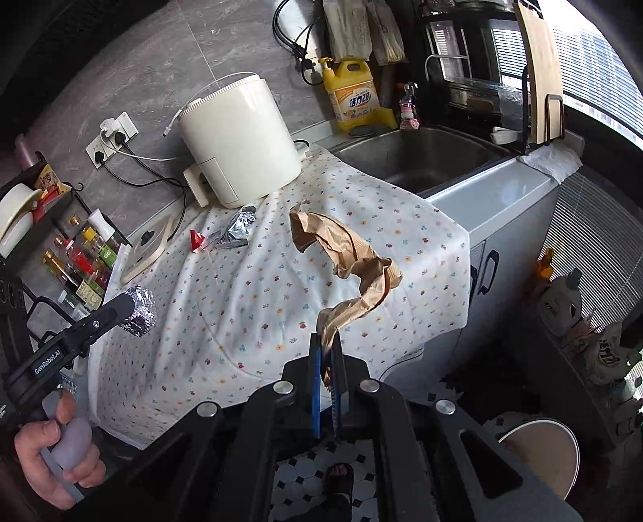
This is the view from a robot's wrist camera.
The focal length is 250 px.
estimated depth of point 513,238	0.364 meters
point 186,331 z-depth	0.321 meters
nearer to lens (point 125,229 / point 457,284)	point 457,284
direct distance point 186,331–point 503,422	1.195 meters
point 163,329 observed depth	0.329 meters
front-most of point 297,298, point 503,422	point 297,298
true distance point 297,298 to point 125,229	0.720 meters
